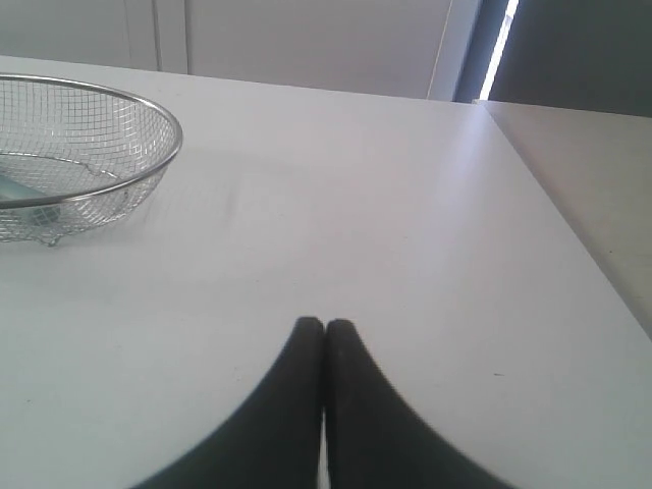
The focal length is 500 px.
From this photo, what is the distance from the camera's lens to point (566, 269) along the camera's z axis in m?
0.419

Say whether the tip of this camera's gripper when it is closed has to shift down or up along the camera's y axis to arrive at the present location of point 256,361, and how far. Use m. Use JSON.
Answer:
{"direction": "down", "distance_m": 0.053}

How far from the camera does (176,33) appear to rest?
104.7cm

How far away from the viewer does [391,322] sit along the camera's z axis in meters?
0.349

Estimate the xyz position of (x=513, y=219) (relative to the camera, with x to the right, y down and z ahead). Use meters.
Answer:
(0.178, -0.003, 0.476)

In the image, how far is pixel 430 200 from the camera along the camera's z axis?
48.9 centimetres

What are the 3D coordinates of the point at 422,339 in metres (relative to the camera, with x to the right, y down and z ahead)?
(0.066, 0.079, 0.339)

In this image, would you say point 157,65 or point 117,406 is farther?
point 157,65

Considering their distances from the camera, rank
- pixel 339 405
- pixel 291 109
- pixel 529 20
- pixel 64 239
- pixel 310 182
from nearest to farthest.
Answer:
1. pixel 339 405
2. pixel 64 239
3. pixel 310 182
4. pixel 291 109
5. pixel 529 20

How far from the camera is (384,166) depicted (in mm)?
540

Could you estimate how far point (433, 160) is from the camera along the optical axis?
563 mm

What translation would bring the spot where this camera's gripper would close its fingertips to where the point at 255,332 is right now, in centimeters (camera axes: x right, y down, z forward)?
(-4.5, 4.0, 20.9)

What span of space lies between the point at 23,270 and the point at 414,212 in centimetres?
31.9

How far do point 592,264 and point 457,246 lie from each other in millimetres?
113

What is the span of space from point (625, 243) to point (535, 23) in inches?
23.28

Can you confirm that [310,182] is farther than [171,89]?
No

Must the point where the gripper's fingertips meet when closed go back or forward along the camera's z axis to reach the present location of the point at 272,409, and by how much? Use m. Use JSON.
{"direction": "back", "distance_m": 0.042}

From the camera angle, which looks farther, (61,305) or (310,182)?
(310,182)

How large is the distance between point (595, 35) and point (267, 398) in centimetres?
97.9

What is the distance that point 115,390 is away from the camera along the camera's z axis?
0.286 m

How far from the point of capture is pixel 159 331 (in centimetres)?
32.3

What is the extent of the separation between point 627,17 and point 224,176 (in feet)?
2.441

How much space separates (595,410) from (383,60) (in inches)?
35.07

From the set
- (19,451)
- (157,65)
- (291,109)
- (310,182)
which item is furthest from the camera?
(157,65)

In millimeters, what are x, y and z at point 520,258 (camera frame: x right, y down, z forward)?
(165, 30, 425)

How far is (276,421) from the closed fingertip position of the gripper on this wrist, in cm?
4.6

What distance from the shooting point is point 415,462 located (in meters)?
0.062
